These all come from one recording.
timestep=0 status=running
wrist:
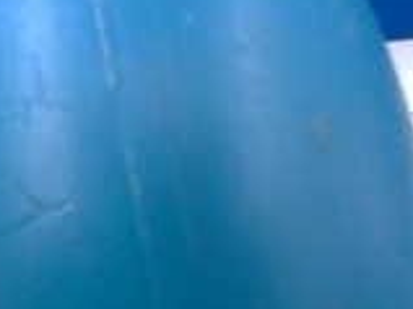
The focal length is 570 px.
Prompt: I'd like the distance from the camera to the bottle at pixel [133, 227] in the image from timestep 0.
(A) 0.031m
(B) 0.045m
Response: (B) 0.045m

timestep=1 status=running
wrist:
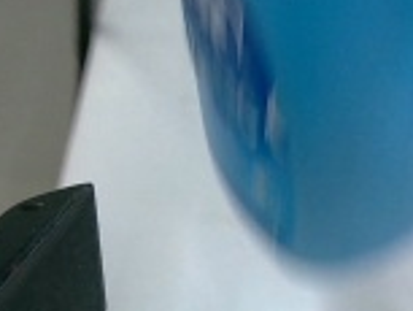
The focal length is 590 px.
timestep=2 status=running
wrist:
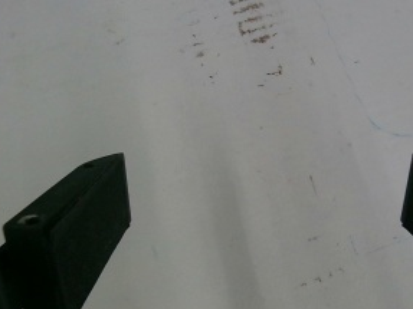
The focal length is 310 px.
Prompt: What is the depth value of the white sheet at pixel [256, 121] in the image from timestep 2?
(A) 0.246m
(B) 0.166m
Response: (A) 0.246m

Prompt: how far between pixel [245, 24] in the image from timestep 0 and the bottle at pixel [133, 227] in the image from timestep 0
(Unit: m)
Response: 0.019m

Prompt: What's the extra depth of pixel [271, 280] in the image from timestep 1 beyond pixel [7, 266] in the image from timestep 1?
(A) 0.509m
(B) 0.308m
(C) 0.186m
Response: (C) 0.186m

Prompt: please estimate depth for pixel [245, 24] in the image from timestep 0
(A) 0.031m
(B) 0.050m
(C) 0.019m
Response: (B) 0.050m

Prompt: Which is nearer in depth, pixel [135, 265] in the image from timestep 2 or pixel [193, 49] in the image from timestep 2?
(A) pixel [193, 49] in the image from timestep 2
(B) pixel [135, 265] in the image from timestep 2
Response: (B) pixel [135, 265] in the image from timestep 2

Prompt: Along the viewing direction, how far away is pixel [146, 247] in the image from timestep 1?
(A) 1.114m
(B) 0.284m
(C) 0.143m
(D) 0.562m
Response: (B) 0.284m

